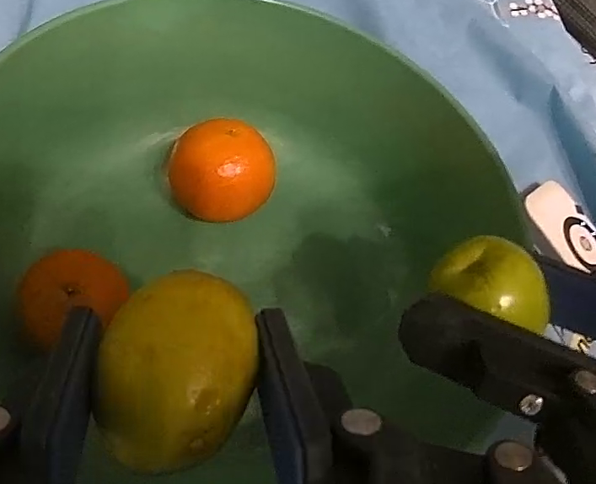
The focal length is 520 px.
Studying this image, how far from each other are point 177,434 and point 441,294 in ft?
0.225

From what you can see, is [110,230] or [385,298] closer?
[110,230]

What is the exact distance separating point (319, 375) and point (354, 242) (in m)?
0.148

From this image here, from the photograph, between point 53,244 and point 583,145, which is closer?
point 53,244

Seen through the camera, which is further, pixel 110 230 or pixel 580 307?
pixel 110 230

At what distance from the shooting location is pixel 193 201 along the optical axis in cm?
20.9

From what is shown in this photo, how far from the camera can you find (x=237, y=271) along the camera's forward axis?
22.0cm

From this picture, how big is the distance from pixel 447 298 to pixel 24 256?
148mm

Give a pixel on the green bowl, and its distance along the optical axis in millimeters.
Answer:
(182, 1), 194 millimeters

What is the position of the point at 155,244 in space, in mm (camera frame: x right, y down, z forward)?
(-59, 2, 211)

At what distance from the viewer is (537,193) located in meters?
0.302

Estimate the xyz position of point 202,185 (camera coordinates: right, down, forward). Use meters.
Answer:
(-0.038, -0.022, 0.204)

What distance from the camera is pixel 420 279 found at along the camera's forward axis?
0.226m

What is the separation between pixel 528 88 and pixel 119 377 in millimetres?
386

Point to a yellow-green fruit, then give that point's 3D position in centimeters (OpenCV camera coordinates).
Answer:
(178, 372), at (-2.1, 2.4, 9.1)

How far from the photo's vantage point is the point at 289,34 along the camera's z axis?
214mm

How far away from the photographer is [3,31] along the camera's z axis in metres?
0.226

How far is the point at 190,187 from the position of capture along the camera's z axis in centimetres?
20.5

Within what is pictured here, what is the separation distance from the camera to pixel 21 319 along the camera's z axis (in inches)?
6.15
